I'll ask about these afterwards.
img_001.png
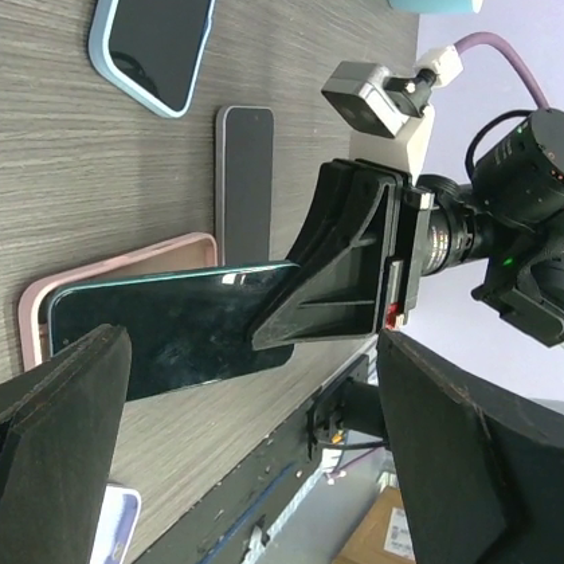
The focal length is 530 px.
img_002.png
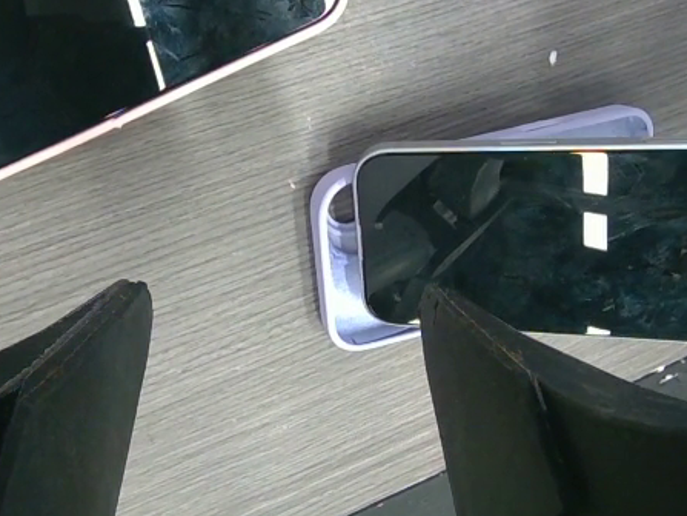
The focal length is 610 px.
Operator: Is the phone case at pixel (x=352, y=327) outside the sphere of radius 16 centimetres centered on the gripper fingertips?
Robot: Nope
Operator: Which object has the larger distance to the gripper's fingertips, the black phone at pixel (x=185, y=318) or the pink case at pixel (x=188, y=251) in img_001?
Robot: The pink case
